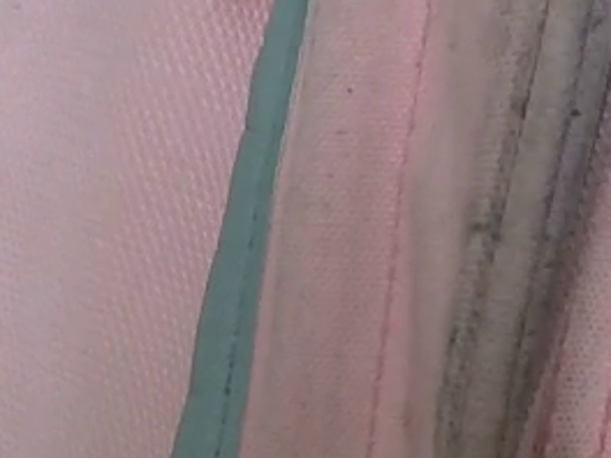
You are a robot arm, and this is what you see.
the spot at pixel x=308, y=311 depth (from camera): 5 inches.
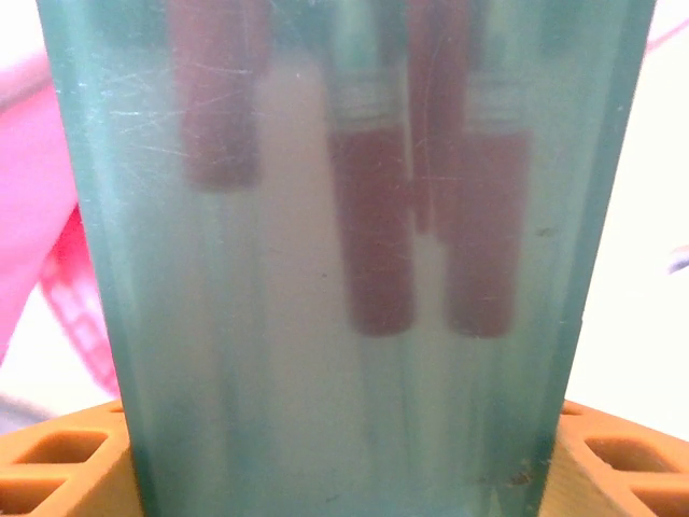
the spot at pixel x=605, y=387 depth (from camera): 9 inches.
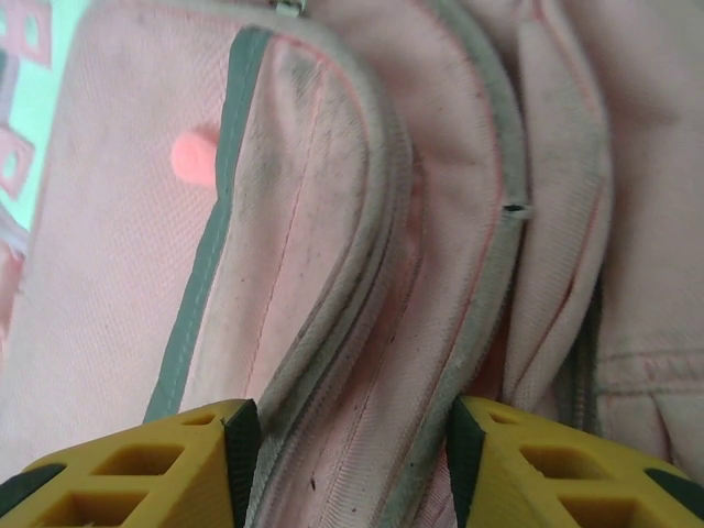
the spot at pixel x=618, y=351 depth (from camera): 3 inches.
